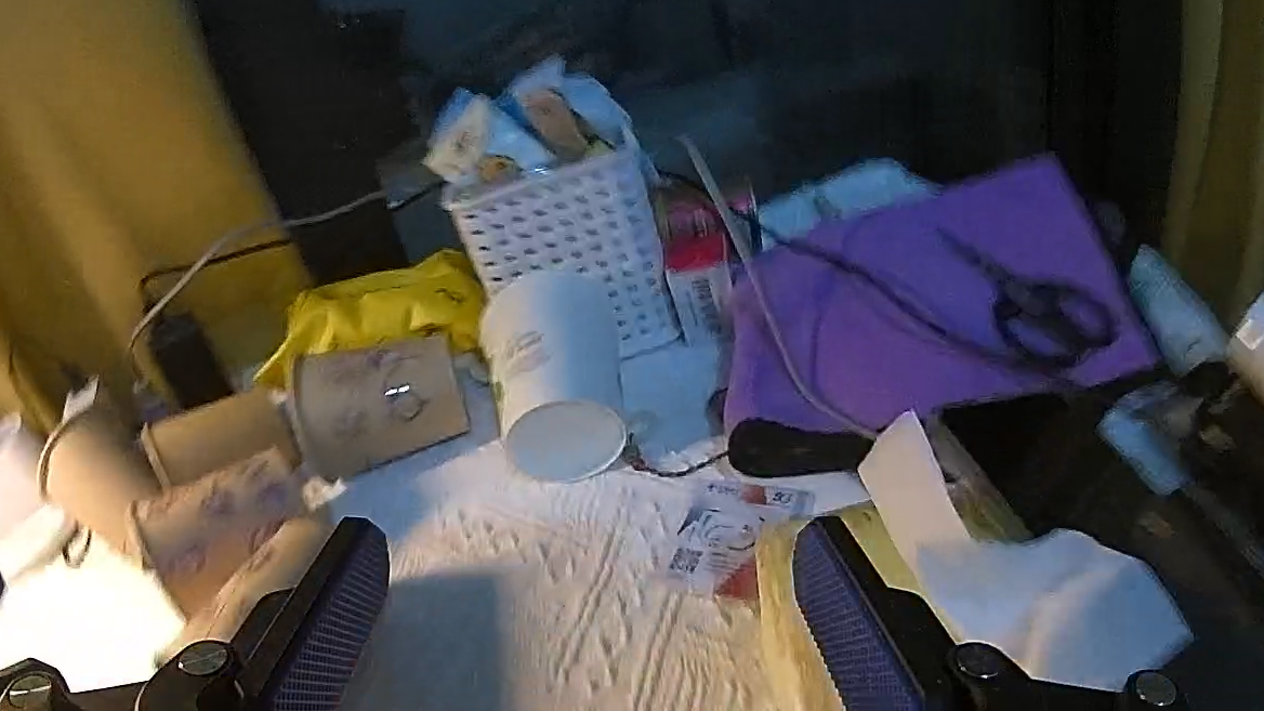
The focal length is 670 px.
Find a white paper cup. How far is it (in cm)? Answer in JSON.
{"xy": [548, 333], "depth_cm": 31.0}
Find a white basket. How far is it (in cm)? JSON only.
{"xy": [584, 215], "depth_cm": 33.1}
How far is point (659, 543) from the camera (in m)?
0.261
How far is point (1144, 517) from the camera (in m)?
0.172
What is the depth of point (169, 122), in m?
0.335
